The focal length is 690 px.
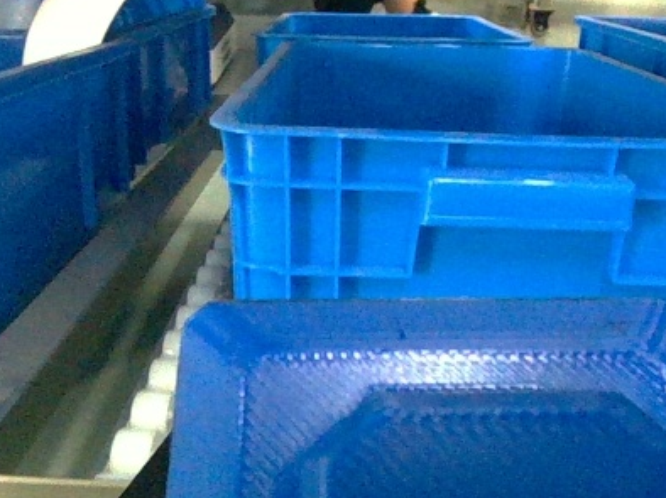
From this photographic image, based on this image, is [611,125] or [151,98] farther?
[151,98]

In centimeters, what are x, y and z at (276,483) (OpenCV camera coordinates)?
(-0.6, 2.6, 7.5)

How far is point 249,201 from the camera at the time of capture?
1.168ft

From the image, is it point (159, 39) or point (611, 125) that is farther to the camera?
point (159, 39)

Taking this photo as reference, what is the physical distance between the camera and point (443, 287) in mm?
372

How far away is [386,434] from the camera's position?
0.078m

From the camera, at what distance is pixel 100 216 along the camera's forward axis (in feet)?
2.111

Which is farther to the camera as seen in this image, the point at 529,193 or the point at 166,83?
the point at 166,83

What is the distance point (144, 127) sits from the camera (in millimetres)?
774

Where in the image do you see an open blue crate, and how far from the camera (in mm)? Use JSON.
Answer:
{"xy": [518, 162], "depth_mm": 336}

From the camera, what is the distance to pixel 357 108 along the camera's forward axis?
0.748 m

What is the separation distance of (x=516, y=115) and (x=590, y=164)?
0.429m

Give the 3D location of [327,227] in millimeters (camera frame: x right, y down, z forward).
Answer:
(-3, -11, 359)

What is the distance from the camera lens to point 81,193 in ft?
1.957

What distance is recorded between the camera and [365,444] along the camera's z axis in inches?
3.04

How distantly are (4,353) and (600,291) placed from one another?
34.6cm

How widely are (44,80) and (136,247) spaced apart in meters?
0.149

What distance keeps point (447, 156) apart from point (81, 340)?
10.62 inches
